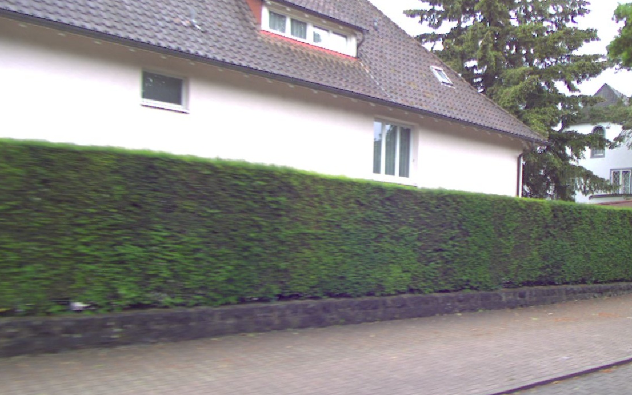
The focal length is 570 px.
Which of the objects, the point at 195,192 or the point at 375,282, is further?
the point at 375,282

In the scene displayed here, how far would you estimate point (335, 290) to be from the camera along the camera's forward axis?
332 inches

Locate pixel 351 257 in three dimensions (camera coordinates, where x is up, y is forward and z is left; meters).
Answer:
(-0.88, 8.56, -0.56)

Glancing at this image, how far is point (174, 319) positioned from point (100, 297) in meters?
0.85

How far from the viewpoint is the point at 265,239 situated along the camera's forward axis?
779 cm

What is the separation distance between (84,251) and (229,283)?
5.75 ft

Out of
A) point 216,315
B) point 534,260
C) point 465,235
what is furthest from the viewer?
point 534,260

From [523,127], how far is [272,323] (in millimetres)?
14982

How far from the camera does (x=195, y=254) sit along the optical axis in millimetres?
7236

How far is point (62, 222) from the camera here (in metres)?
6.47

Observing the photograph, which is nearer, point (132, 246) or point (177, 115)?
point (132, 246)

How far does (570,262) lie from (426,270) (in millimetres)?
4414

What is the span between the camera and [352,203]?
860 centimetres

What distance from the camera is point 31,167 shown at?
6.33m

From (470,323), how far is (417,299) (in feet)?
3.40

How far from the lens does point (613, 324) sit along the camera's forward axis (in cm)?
844

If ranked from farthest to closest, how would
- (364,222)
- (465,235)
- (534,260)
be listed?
(534,260) > (465,235) > (364,222)

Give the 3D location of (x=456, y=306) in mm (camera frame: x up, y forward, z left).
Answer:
(-1820, 9609, -2467)

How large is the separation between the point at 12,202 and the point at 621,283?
12520 mm

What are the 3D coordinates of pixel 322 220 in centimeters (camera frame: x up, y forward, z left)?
(-33, 829, -10)

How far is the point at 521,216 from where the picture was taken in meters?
10.9

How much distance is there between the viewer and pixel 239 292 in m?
7.51

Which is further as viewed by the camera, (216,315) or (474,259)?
(474,259)
